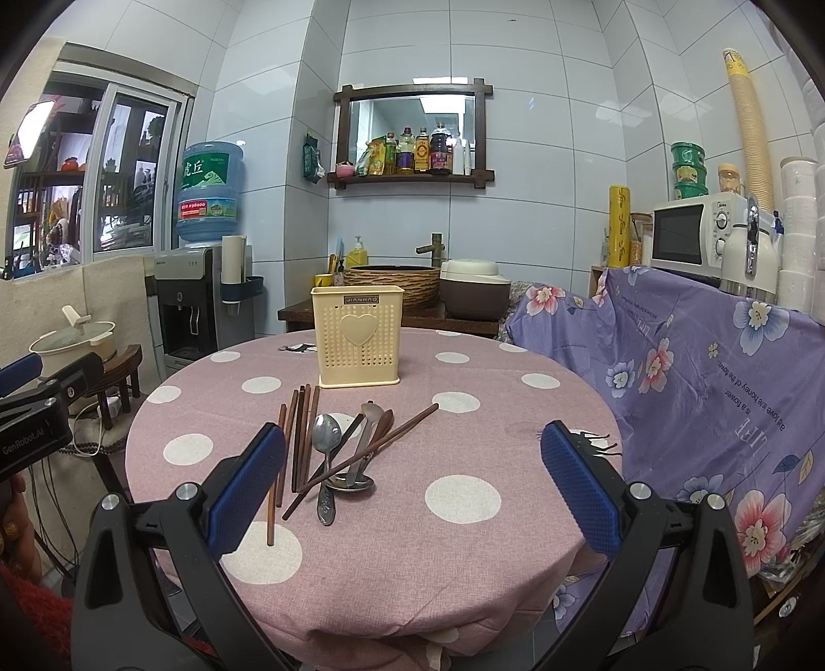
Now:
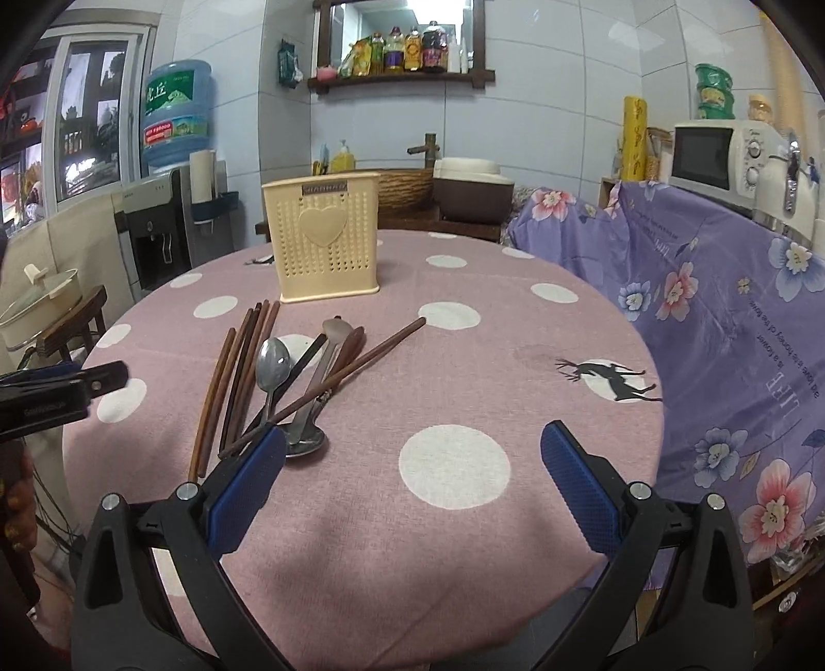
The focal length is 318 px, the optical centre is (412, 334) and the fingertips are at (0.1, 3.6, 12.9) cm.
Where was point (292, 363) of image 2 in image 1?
[341, 433]
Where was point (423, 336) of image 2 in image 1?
[437, 418]
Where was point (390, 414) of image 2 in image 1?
[416, 469]
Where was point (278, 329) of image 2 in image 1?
[322, 407]
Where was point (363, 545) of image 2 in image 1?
[404, 545]
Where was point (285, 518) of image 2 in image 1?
[348, 531]
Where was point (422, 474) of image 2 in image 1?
[441, 504]
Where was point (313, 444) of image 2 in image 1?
[363, 484]
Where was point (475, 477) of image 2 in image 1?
[477, 506]
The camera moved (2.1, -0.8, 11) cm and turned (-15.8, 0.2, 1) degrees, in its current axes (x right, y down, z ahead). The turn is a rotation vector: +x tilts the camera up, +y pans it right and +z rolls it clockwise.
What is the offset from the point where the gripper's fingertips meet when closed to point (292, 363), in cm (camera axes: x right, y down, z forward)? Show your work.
Match in image 1: (341, 433)
Lens distortion: small
Corrected for the turn = (341, 433) rotated by (15.8, -0.2, -1) degrees = (344, 343)
Shift in x = 344 - 292 = 52 px
Pixels from centre = 344 - 412 = -68 px
Depth = (focal length * move right - pixels from centre * move ahead) / shift = (318 * 2.1 - (-68) * 11) / 52 = (667.8 - (-748)) / 52 = 1415.8 / 52 = 27.2 cm
Right of the camera ≈ -10.9 cm
Down from the camera ≈ 2.6 cm
Offset = (right, down, depth) - fingertips = (-10.9, 2.6, 27.2) - (0.1, 3.6, 12.9) = (-11.0, -1.0, 14.3) cm
If I closed now, would that point be between the fingertips? no
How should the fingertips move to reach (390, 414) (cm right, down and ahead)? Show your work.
Match in image 1: (416, 469)
Lens distortion: too large to triangulate
Depth ≈ 22.9 cm
Right of the camera ≈ -1.7 cm
Down from the camera ≈ 5.9 cm
Offset = (right, down, depth) - fingertips = (-1.7, 5.9, 22.9) - (0.1, 3.6, 12.9) = (-1.8, 2.3, 10.0) cm
If I closed now, would that point be between the fingertips? no
